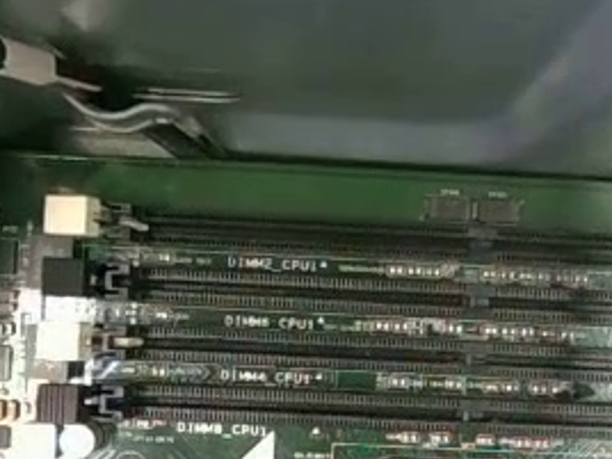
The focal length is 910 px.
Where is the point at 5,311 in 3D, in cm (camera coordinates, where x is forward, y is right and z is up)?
(16.5, -5.5, -1.5)

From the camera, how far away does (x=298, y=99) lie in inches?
5.72

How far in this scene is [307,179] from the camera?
0.551 ft

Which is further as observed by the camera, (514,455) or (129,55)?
(514,455)

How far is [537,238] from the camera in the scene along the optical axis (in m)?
0.166

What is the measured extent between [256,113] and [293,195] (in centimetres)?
2.0

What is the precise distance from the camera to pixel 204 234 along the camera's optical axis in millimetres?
165

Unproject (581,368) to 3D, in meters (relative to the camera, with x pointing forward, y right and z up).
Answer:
(0.163, 0.051, -0.026)

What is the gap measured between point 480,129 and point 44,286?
77mm

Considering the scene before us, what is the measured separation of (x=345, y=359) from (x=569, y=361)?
1.63 inches

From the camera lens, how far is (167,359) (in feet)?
0.532

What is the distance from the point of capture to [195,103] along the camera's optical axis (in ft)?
0.494

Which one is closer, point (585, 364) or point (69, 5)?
point (69, 5)

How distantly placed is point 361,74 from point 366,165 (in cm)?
4.1

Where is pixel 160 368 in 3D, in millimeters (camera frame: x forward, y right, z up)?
(162, -26, -25)

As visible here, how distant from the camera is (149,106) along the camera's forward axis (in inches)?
5.67

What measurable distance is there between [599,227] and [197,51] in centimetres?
8.4

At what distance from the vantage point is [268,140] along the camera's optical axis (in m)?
0.165

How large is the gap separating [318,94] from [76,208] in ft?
0.143

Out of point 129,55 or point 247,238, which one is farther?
point 247,238

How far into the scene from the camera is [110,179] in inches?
6.60
